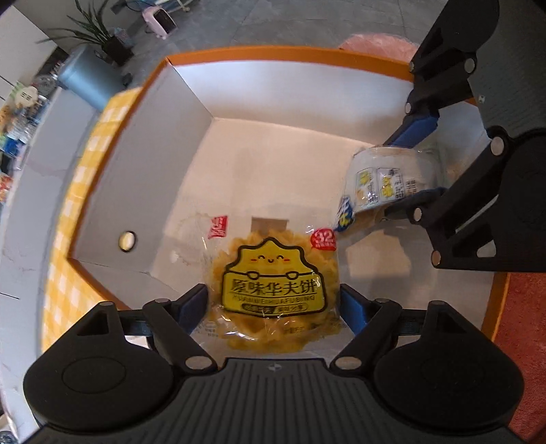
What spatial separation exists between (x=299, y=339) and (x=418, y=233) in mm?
137

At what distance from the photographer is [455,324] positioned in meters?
0.068

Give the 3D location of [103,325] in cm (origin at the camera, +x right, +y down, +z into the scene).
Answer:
(-6.4, 3.6, 7.4)

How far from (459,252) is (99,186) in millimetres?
259

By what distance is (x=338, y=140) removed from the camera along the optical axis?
0.752ft

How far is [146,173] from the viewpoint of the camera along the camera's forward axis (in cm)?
22.5

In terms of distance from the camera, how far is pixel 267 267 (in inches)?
4.84

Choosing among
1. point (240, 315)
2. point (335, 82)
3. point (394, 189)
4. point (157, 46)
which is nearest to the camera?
point (240, 315)

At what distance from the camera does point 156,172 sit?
0.769ft

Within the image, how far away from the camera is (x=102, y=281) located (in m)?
0.171

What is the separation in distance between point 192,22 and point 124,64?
533 millimetres

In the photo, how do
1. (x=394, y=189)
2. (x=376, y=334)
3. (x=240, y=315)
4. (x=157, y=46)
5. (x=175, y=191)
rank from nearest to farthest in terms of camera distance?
(x=376, y=334)
(x=240, y=315)
(x=394, y=189)
(x=175, y=191)
(x=157, y=46)

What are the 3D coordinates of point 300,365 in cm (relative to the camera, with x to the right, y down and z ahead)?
(0.7, 3.6, 6.0)

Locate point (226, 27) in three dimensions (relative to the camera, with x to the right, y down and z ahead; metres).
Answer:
(-0.246, -1.033, 0.986)

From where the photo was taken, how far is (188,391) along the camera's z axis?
0.048m

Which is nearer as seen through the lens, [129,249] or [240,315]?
[240,315]

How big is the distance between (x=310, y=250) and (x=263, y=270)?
0.084 ft

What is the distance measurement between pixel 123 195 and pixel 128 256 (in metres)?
0.063

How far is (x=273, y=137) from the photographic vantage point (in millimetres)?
248

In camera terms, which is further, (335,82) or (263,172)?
(263,172)

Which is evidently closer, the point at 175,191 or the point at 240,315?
the point at 240,315

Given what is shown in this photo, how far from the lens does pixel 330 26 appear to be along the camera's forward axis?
818 millimetres

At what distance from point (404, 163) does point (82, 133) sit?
161.8cm
